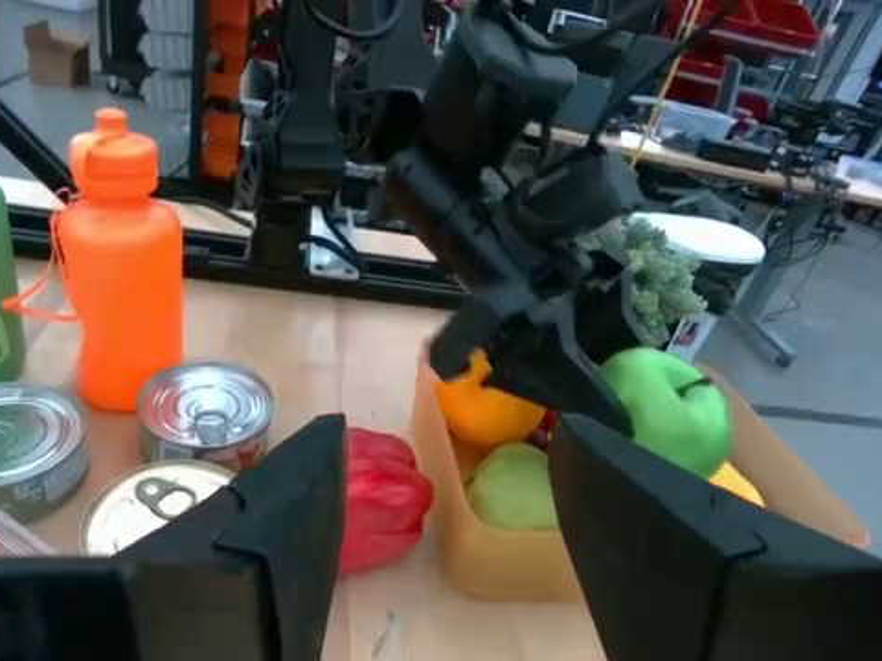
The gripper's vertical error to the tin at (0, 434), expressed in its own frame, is 11.3 centimetres down.
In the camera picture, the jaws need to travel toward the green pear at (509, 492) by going down.
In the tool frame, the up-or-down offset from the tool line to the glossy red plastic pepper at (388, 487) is 13.2 centimetres down.
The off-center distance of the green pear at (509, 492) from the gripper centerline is 5.5 centimetres right.
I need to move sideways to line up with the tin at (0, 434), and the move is 22.9 centimetres left.
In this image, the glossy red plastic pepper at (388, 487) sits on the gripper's left.
